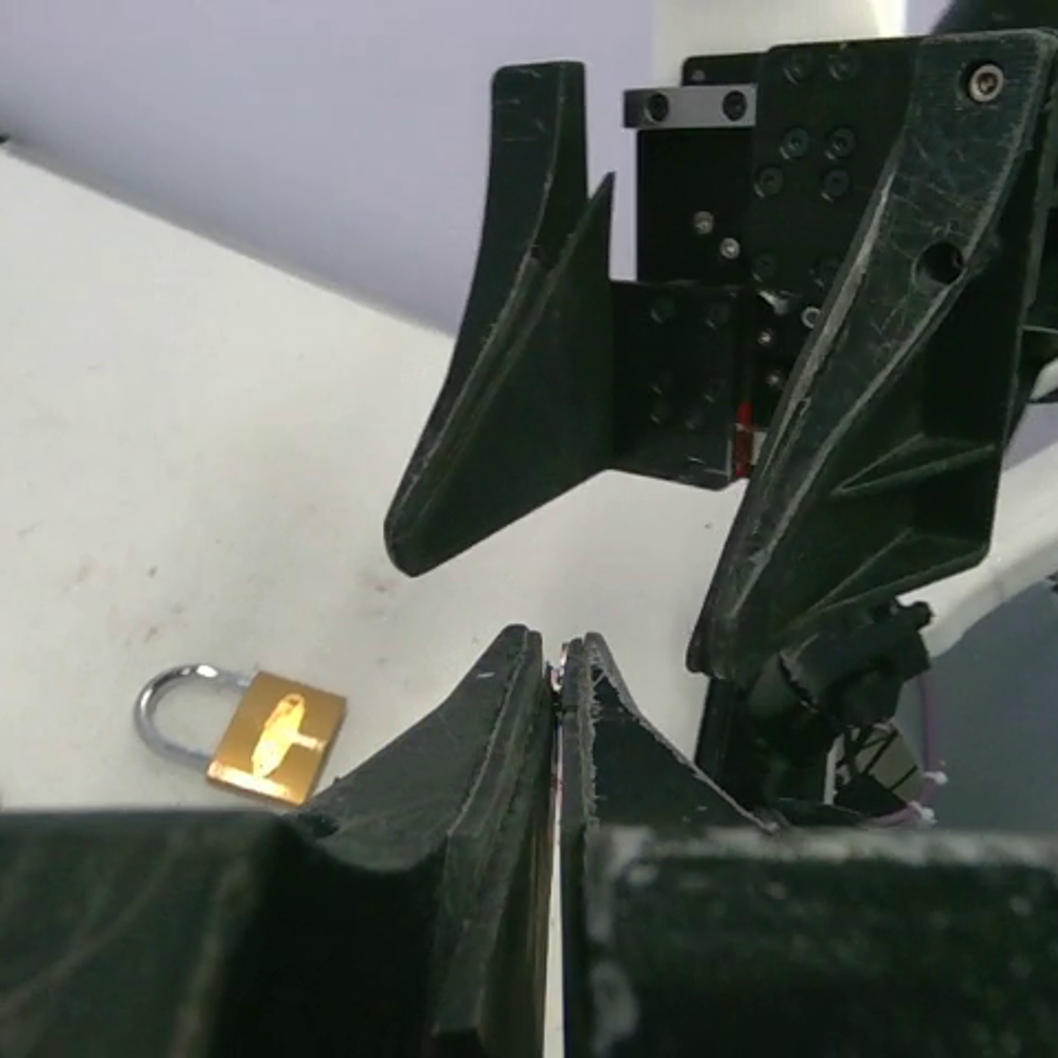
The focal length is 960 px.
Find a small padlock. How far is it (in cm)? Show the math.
Position in the image: (287, 717)
Edge pixels: (140, 695), (325, 754)
Span in the image = sqrt((325 - 140)^2 + (754 - 695)^2) = 194 px
True span ≈ 10.3 cm
Distance = focal length * true span / span in the image = 960 * 10.3 / 194 = 51.0 cm
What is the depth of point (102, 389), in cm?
62.6
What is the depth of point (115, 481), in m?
0.583
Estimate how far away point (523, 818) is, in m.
0.098
